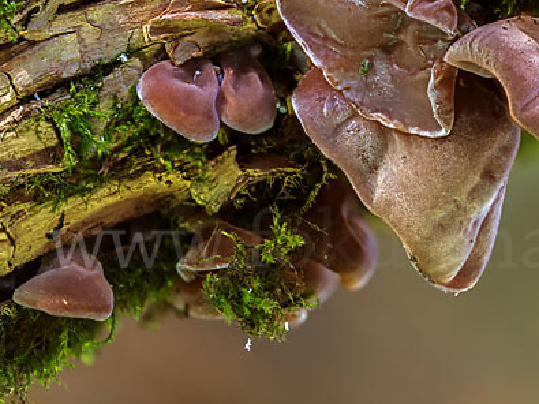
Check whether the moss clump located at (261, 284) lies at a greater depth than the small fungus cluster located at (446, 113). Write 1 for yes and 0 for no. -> 1
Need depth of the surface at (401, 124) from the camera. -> ~15.2cm.
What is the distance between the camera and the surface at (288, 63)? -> ~17.5cm.
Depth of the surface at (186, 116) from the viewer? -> ~16.0cm.
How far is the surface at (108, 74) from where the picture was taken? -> ~16.7cm.
